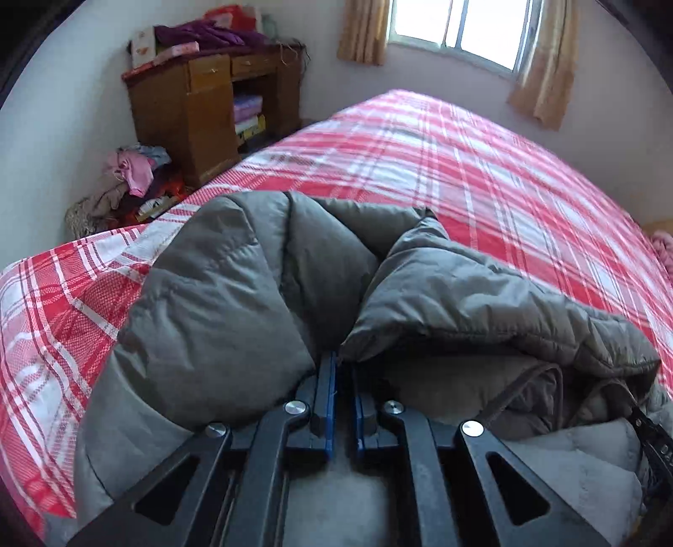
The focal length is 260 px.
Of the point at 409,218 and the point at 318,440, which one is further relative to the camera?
the point at 409,218

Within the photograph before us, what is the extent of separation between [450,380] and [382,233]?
73mm

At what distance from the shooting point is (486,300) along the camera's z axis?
7.7 cm

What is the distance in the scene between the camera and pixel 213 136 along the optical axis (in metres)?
1.041

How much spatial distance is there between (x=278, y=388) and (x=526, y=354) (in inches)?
3.94

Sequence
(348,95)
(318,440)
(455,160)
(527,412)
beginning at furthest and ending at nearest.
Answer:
1. (348,95)
2. (455,160)
3. (527,412)
4. (318,440)

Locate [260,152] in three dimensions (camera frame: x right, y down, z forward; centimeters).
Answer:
(-9.0, -16.1, 26.5)

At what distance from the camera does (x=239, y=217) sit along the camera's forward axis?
97mm

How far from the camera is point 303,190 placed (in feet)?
0.672

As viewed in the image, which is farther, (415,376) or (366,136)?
(366,136)

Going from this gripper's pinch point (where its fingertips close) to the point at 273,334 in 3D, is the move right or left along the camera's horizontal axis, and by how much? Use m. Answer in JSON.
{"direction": "left", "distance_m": 0.022}

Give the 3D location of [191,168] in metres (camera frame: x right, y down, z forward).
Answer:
(-0.734, -0.608, 1.053)

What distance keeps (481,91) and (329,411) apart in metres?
1.983

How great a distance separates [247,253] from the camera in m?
0.094

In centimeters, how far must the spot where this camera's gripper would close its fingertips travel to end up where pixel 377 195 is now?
13.9

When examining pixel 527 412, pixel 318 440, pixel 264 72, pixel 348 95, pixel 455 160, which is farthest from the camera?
pixel 348 95

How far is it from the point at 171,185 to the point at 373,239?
4.511 ft

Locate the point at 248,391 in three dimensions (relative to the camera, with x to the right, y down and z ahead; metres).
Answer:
(-0.029, 0.034, 0.078)

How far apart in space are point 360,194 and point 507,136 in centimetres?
76.7

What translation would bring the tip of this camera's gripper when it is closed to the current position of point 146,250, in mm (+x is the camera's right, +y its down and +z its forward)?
(-146, -65, 27)

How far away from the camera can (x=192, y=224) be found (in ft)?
0.327

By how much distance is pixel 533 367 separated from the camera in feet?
0.270

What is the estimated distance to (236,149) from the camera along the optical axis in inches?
49.02

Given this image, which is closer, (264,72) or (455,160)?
(455,160)

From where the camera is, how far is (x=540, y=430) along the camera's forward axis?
0.267ft

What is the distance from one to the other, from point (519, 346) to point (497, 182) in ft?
0.963

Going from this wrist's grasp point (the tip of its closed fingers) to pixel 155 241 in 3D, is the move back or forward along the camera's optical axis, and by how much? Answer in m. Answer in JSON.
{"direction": "forward", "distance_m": 0.034}
